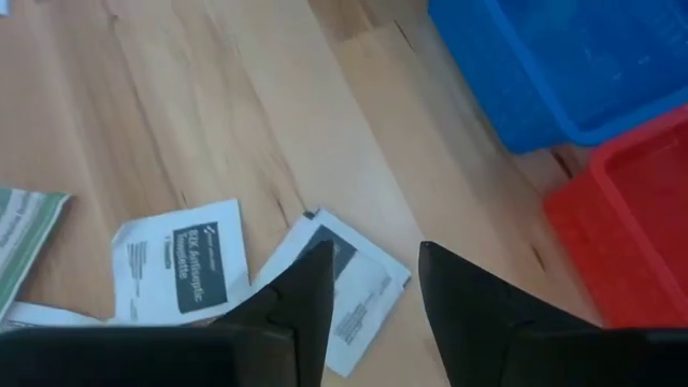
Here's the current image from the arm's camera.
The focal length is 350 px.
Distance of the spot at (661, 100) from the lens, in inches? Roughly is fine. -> 4 inches
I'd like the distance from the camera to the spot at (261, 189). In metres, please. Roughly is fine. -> 0.16 metres
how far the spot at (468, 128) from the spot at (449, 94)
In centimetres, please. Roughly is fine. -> 2 centimetres
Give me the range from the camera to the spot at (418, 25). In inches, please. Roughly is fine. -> 7 inches
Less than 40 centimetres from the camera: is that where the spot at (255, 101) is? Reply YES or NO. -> YES
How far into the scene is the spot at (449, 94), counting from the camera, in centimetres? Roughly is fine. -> 18 centimetres
